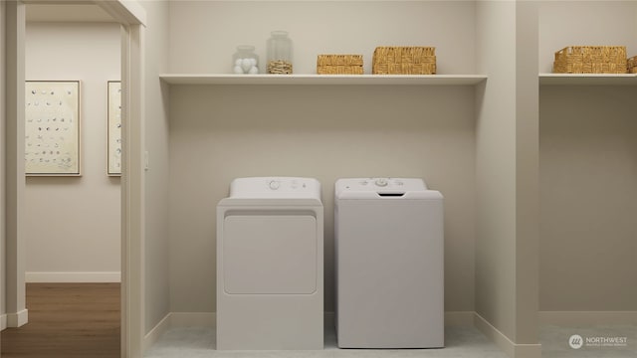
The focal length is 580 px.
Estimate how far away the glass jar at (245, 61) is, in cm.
381.4
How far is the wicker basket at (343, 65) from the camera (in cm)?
374.2
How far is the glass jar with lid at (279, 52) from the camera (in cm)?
386.5
